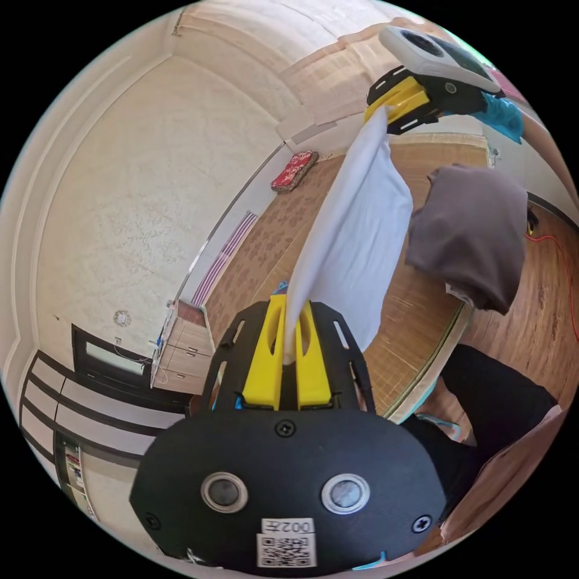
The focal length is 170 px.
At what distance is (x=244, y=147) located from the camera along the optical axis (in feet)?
5.089

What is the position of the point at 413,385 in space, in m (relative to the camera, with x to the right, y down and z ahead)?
(0.349, 0.262, 0.383)

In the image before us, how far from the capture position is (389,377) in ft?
1.475

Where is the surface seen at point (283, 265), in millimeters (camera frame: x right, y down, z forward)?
(-64, -201, 1159)

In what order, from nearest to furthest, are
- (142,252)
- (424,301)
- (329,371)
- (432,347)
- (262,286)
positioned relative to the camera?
(329,371)
(432,347)
(424,301)
(262,286)
(142,252)

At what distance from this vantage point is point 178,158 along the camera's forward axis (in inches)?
48.99

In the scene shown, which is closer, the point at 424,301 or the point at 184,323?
the point at 424,301

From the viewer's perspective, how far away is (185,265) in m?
1.780

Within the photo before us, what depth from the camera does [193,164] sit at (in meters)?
1.366

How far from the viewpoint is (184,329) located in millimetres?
1626

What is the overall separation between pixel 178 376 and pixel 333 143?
3232mm

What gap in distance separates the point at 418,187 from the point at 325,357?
3.253 ft

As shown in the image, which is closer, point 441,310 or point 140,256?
point 441,310

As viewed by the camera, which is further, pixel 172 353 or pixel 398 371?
pixel 172 353

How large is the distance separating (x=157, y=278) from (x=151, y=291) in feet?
0.575

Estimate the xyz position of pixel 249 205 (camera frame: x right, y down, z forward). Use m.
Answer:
(-0.534, -1.079, 1.896)

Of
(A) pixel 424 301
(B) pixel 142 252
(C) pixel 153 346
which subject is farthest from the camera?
(C) pixel 153 346

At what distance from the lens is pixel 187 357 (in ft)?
5.713

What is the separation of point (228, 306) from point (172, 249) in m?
0.995

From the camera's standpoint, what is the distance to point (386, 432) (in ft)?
0.137

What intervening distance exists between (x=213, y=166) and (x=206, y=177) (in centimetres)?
14.4

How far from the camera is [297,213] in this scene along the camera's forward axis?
1.379m

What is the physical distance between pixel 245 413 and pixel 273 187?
90.25 inches
